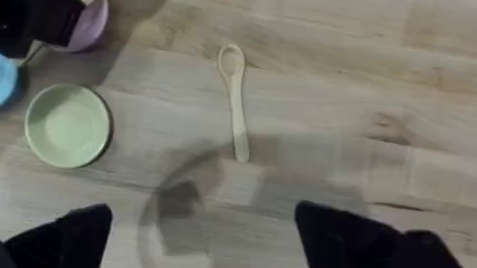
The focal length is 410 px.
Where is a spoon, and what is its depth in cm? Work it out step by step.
Location: (231, 56)
Edges: (231, 44), (235, 153)
Apparent size = sqrt((235 - 231)^2 + (153 - 44)^2) = 109 px
True size: about 10.3 cm
Depth = focal length * true size / apparent size = 410 * 10.3 / 109 = 38.7 cm
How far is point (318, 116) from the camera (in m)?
0.387
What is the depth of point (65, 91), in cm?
38.2
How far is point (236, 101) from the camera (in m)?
0.384
